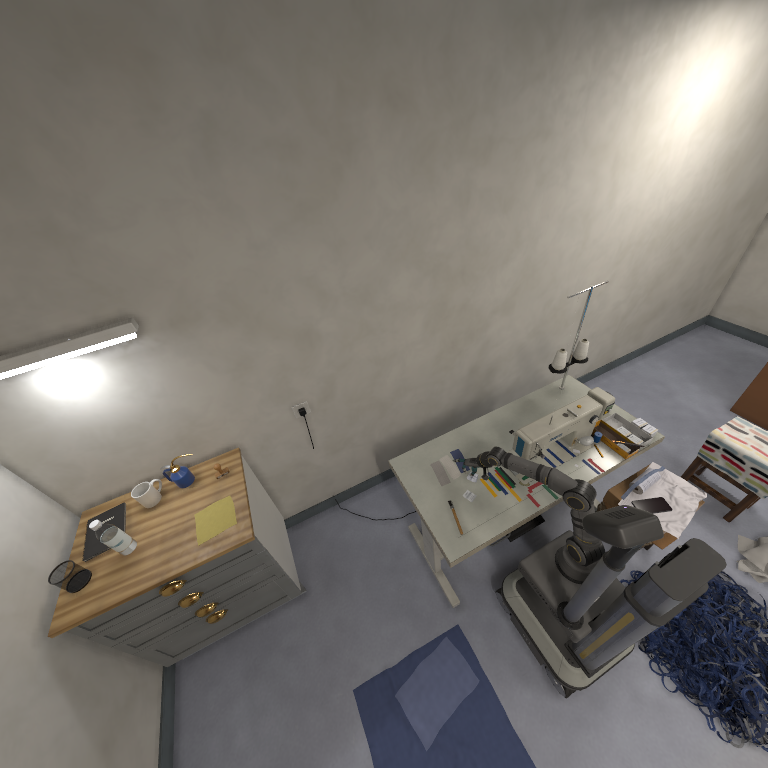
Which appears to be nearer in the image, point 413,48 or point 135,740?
point 413,48

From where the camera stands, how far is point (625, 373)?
117.03 inches

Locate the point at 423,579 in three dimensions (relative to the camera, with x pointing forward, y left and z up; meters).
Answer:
(1.930, -0.230, -1.140)

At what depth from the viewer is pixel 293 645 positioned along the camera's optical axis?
1771 millimetres

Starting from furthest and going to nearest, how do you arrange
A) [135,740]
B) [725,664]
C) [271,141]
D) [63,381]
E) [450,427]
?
1. [450,427]
2. [725,664]
3. [135,740]
4. [63,381]
5. [271,141]

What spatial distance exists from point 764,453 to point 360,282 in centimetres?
223.6

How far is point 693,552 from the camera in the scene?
914mm

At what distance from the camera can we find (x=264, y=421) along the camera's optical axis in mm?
1701

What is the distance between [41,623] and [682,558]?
6.910 ft

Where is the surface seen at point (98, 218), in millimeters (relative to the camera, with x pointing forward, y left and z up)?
(1012, 874, 507)

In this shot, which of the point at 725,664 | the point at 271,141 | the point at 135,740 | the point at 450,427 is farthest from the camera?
the point at 450,427

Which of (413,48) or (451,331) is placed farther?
(451,331)

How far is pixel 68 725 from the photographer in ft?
3.748

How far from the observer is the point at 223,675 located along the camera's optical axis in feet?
5.619

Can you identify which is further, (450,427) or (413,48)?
(450,427)

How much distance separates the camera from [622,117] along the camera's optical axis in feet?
5.276

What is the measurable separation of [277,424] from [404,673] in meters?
1.385

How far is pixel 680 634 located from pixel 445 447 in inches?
54.72

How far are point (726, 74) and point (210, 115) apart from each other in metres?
2.564

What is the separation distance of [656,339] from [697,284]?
20.81 inches

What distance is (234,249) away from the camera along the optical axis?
1.214m

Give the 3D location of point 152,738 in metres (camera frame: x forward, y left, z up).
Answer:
(1.457, 1.020, -1.562)

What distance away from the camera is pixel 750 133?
6.789 ft
